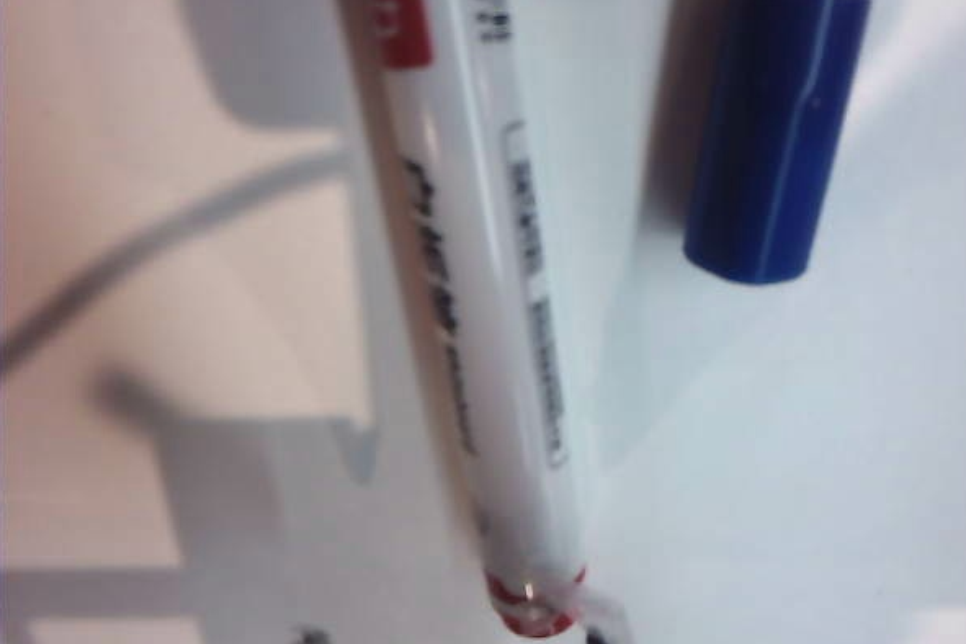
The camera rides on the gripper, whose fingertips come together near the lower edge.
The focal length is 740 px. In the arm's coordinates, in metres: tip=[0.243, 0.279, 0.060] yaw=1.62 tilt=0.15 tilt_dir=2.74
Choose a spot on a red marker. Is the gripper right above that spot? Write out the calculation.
Red marker: pixel (478, 280)
Going straight down, the gripper lands at: (464, 541)
Offset right in the image ≈ 0.002 m
Offset up in the image ≈ 0.043 m
Image right, in the arm's axes = (cos(yaw), sin(yaw)) = (cos(1.62), sin(1.62)) = (-0.049, 0.999)
Image up, in the arm's axes = (-sin(yaw), cos(yaw)) = (-0.999, -0.049)
Move = offset right * image right + offset up * image up = 0.002 * (-0.049, 0.999) + 0.043 * (-0.999, -0.049) = (-0.043, 0.000) m
New position = tip + move = (0.243, 0.279) + (-0.043, 0.000) = (0.200, 0.279) m
Length of the move = sqrt((-0.043)^2 + 0.000^2) = 0.043 m
Lined up (within 0.02 m)? 0.043 >= 0.02, so no
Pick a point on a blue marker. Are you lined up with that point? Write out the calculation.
Blue marker: pixel (778, 118)
Going straight down, the gripper lands at: (464, 541)
Offset right in the image ≈ 0.036 m
Offset up in the image ≈ 0.062 m
Image right, in the arm's axes = (cos(yaw), sin(yaw)) = (cos(1.62), sin(1.62)) = (-0.049, 0.999)
Image up, in the arm's axes = (-sin(yaw), cos(yaw)) = (-0.999, -0.049)
Move = offset right * image right + offset up * image up = 0.036 * (-0.049, 0.999) + 0.062 * (-0.999, -0.049) = (-0.064, 0.033) m
New position = tip + move = (0.243, 0.279) + (-0.064, 0.033) = (0.179, 0.312) m
Length of the move = sqrt((-0.064)^2 + 0.033^2) = 0.072 m
Lined up (within 0.02 m)? 0.072 >= 0.02, so no
